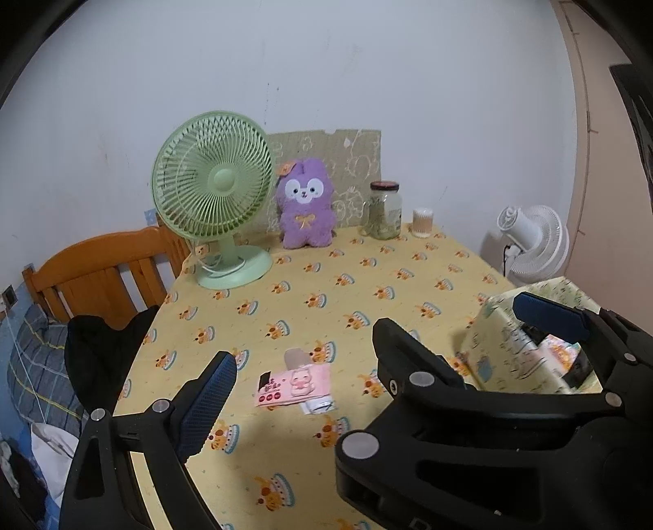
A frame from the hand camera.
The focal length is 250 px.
Tell me the distance from the viewpoint to pixel column 225, row 154.
32.1cm
Which is nearer to the camera, would you say: pixel column 462, row 350 or pixel column 310, row 108?
Pixel column 462, row 350
What depth would a depth sensor at the camera report for pixel column 135, row 180?
49.4cm
